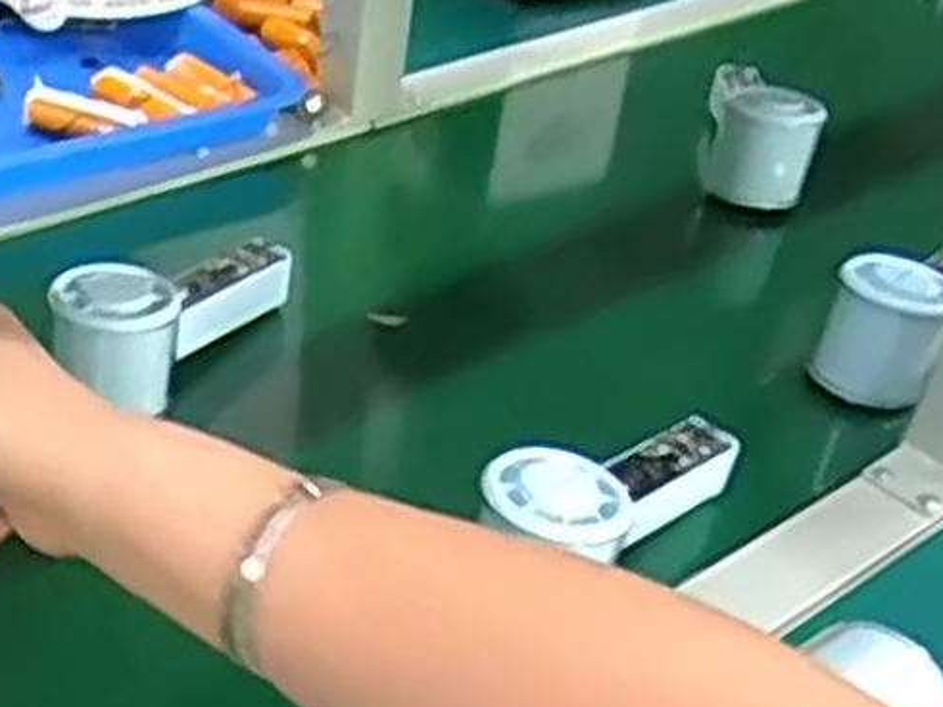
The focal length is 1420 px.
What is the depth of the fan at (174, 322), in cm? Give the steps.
Opposite edges: (51, 333), (288, 300)
True span ~ 11.3 cm
Apparent span = sqrt((288 - 51)**2 + (333 - 300)**2) = 239 px
Depth = focal length * true span / apparent span = 1420 * 11.3 / 239 = 67.1 cm
